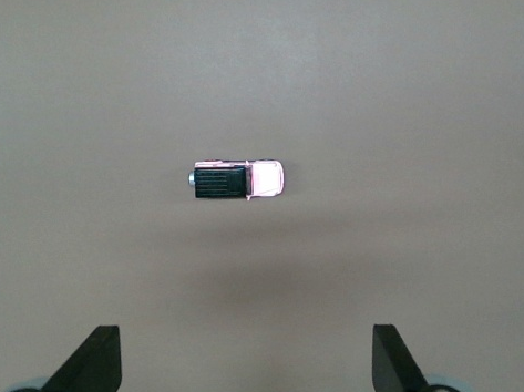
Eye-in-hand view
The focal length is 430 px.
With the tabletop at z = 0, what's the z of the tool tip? I'd estimate 18.5 inches.
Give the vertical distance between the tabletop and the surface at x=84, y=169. Its height is 0.0 inches.
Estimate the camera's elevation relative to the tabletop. The camera is at 24.6 inches.
